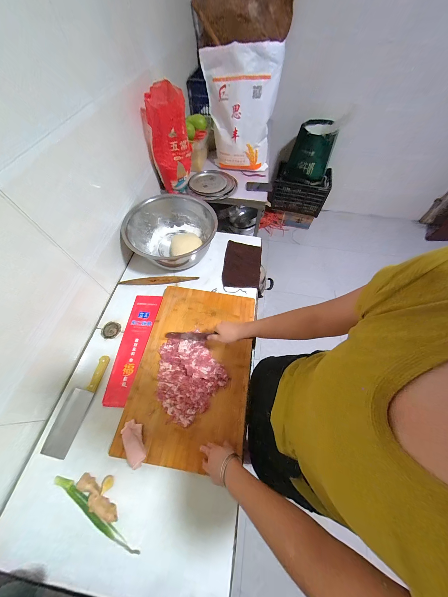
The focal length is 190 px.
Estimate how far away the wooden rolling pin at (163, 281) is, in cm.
82.4
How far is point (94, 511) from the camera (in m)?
0.47
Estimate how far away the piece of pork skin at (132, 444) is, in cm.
52.9
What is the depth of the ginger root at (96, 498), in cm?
49.4
